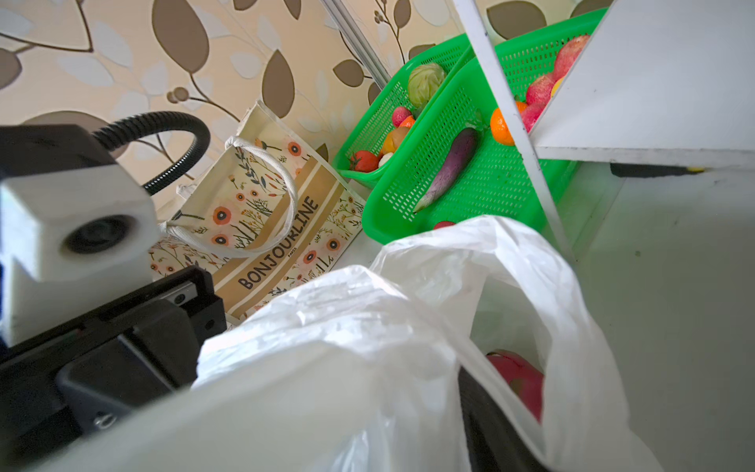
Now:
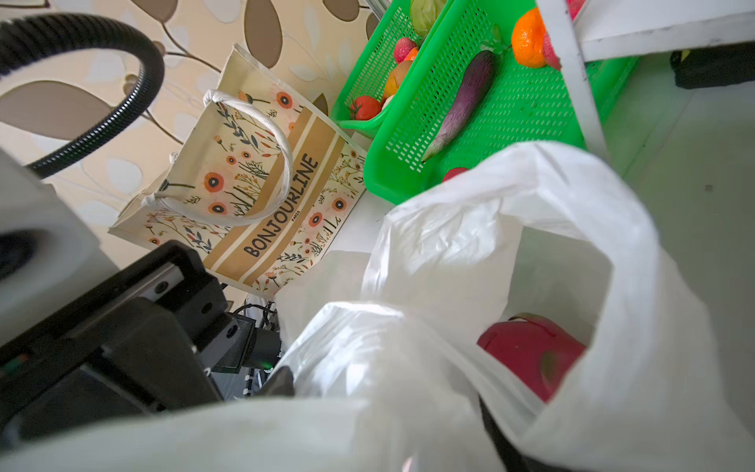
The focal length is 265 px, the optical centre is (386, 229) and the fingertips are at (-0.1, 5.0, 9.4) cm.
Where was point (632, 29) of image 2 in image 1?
[566, 144]
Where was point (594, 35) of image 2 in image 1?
[542, 144]
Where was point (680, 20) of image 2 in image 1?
[592, 145]
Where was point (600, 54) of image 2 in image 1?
[547, 155]
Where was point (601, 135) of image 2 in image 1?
[554, 209]
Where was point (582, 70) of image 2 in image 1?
[537, 164]
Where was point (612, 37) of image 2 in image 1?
[554, 147]
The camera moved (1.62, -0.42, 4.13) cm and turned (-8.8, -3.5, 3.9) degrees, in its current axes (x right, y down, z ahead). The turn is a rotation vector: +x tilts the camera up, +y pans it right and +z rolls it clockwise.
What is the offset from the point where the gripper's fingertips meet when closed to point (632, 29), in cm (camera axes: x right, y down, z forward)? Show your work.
In image 1: (566, 144)
Lens distortion: small
Corrected for the turn = (566, 144) rotated by (8.8, 3.5, -3.9) degrees = (596, 77)
Disparity in y = 77 − 29 = 48 px
Pixels from centre = 77 − 229 = -152 px
Depth = (focal length × move down − pixels from centre × move ahead) / disparity = (265 × (-0.42) − (-152) × 4.13) / 48 = (-111.3 − (-627.76)) / 48 = 516.46 / 48 = 10.8 cm
Right of the camera ≈ 10.0 cm
Down from the camera ≈ -7.7 cm
From the fingertips = (right, down, depth) − fingertips = (10.0, -7.7, 10.8) − (-0.1, 5.0, 9.4) = (10.1, -12.7, 1.4) cm
Would the fingertips close on that exact spot? no
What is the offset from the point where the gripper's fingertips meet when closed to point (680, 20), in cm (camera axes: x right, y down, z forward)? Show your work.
In image 1: (592, 145)
Lens distortion: small
Corrected for the turn = (592, 145) rotated by (8.8, 3.5, -3.9) degrees = (627, 75)
Disparity in y = 75 − 20 = 55 px
Pixels from centre = 75 − 229 = -154 px
Depth = (focal length × move down − pixels from centre × move ahead) / disparity = (265 × (-0.42) − (-154) × 4.13) / 55 = (-111.3 − (-636.02)) / 55 = 524.72 / 55 = 9.5 cm
Right of the camera ≈ 10.5 cm
Down from the camera ≈ -7.1 cm
From the fingertips = (right, down, depth) − fingertips = (10.5, -7.1, 9.5) − (-0.1, 5.0, 9.4) = (10.6, -12.1, 0.1) cm
Would the fingertips close on that exact spot? no
